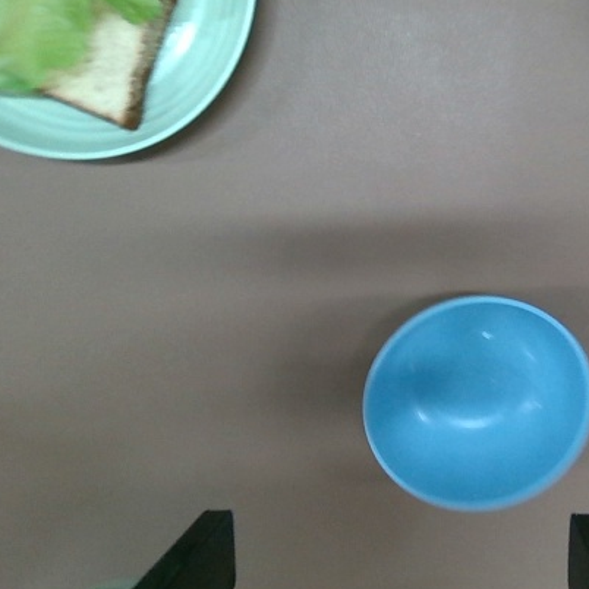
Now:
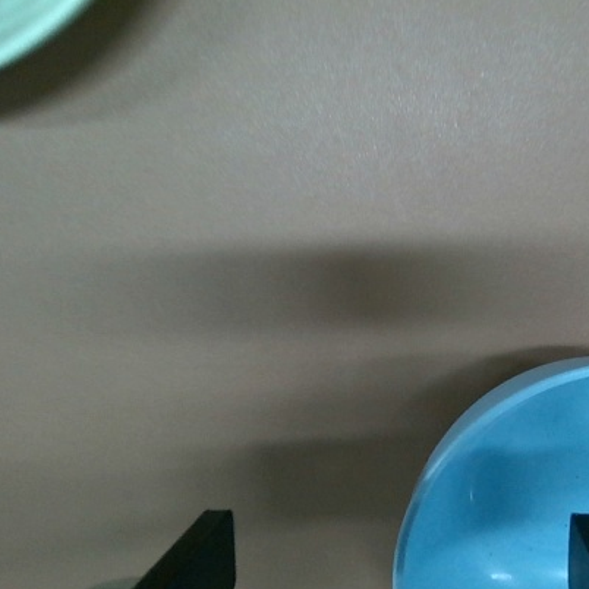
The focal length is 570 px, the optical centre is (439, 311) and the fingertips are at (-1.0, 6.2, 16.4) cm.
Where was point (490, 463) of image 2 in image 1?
[415, 358]
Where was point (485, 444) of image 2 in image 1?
[413, 346]
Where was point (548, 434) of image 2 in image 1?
[449, 341]
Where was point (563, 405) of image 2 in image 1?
[454, 323]
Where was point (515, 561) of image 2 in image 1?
[434, 417]
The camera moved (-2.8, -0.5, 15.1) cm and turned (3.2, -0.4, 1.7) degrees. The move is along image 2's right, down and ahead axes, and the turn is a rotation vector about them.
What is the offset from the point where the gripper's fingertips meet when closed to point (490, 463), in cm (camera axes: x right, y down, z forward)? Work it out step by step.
In image 1: (415, 358)
Lens distortion: small
Without the rotation = (415, 358) rotated by (-3.2, 0.4, -1.7) degrees = (421, 391)
Shift in y = 391 - 463 = -72 px
Pixels from centre = 391 - 311 = 80 px
Depth = (focal length · move down - pixels from centre · move ahead) / shift = (570 · (-0.5) - 80 · 15.1) / (-72) = (-285 - 1208) / (-72) = -1493 / (-72) = 20.7 cm
Right of the camera = (x - centre x) · depth / focal length = (490 - 439) · 20.7 / 570 = 1.9 cm
Down from the camera = (y - centre y) · depth / focal length = (463 - 311) · 20.7 / 570 = 5.5 cm
From the fingertips = (right, down, depth) - fingertips = (1.9, 5.5, 20.7) - (-1.0, 6.2, 16.4) = (2.9, -0.7, 4.3) cm
Is that point where the fingertips would close? no
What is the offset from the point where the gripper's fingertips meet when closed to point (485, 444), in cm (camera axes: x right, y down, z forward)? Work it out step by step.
In image 1: (413, 346)
Lens distortion: small
Without the rotation = (413, 346) rotated by (-3.2, 0.4, -1.7) degrees = (418, 379)
Shift in x = 418 - 485 = -67 px
Pixels from centre = 418 - 439 = -21 px
Depth = (focal length · move right - pixels from centre · move ahead) / shift = (570 · (-2.8) - (-21) · 15.1) / (-67) = (-1596 - (-317.1)) / (-67) = -1278.9 / (-67) = 19.1 cm
Right of the camera = (x - centre x) · depth / focal length = (485 - 439) · 19.1 / 570 = 1.5 cm
Down from the camera = (y - centre y) · depth / focal length = (444 - 311) · 19.1 / 570 = 4.5 cm
From the fingertips = (right, down, depth) - fingertips = (1.5, 4.5, 19.1) - (-1.0, 6.2, 16.4) = (2.5, -1.7, 2.7) cm
Is that point where the fingertips would close? no
